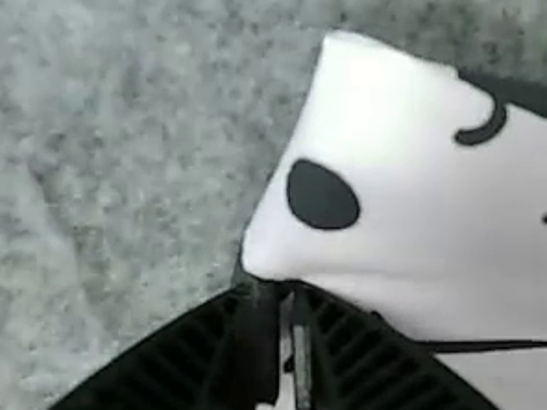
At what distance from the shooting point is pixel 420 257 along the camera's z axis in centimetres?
12.1

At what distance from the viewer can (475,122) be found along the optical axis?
113 millimetres

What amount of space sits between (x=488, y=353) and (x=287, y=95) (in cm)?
4.9

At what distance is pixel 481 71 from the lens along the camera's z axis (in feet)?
0.381

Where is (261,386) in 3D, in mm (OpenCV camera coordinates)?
(-2, 26, 124)

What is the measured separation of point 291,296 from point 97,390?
0.033 meters

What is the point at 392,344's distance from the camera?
4.39 inches

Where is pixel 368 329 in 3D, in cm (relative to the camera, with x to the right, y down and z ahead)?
(1.3, 1.7, 11.4)

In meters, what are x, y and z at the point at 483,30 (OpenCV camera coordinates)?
(0.029, -0.024, 0.115)

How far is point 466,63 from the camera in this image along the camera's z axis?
0.117 meters

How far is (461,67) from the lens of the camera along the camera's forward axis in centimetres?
11.6

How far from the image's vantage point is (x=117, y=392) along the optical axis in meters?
0.105

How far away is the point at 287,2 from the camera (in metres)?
0.115

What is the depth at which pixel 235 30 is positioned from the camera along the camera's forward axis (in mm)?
116
